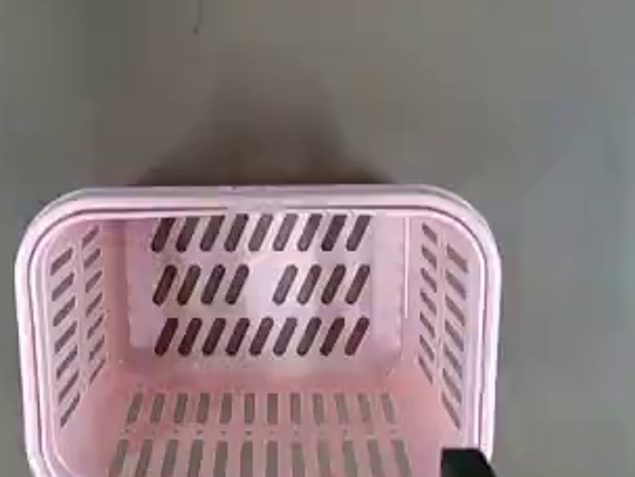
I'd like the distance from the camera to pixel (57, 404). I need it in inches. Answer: About 19.5 inches.
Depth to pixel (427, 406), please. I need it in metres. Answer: About 0.578 metres.
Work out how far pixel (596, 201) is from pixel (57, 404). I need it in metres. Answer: About 0.406 metres.
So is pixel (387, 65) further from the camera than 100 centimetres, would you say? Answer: Nope.
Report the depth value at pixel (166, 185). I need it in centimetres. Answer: About 59.6 centimetres.
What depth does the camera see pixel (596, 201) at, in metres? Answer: About 0.614 metres.
